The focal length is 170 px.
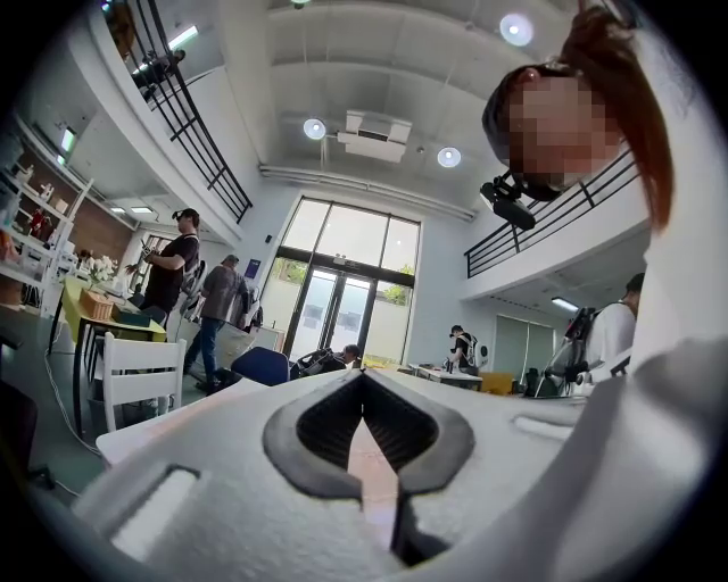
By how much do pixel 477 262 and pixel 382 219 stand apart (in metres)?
2.758

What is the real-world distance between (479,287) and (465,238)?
182.7cm

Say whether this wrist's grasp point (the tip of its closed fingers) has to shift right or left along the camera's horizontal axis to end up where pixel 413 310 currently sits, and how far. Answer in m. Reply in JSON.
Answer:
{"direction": "right", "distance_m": 1.117}

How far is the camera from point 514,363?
3.681 metres

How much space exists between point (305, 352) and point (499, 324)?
197.06 inches

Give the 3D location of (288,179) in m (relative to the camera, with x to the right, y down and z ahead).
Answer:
(-2.102, -3.038, 4.146)

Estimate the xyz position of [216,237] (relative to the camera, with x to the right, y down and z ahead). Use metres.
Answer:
(-3.373, -1.154, 3.176)

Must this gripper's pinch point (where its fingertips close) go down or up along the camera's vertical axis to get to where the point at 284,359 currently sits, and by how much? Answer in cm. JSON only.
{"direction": "down", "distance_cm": 48.1}

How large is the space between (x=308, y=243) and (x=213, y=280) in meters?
2.825

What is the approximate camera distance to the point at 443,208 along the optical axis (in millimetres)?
4181

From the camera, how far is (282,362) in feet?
3.683

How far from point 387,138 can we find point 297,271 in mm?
3511

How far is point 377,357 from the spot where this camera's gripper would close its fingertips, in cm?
390.9

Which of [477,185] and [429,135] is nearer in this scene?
[429,135]

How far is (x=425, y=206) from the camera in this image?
428.9 centimetres

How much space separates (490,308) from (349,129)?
18.499ft

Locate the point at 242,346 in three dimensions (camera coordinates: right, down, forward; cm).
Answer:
(-181.6, 89.5, 221.4)

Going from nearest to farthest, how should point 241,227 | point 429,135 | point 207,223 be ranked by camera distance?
point 207,223, point 429,135, point 241,227

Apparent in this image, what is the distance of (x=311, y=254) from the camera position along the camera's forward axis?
4.104 metres

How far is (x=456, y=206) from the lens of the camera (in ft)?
13.315

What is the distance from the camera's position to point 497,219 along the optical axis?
3208 millimetres

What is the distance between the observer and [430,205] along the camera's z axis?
417.0 centimetres

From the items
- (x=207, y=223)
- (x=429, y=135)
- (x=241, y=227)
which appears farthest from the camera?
(x=241, y=227)

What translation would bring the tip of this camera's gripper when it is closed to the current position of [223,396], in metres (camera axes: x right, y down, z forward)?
(-0.516, 0.344, 0.350)

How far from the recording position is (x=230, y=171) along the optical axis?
2802 millimetres

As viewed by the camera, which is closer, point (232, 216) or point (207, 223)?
point (207, 223)

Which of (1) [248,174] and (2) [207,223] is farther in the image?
(1) [248,174]
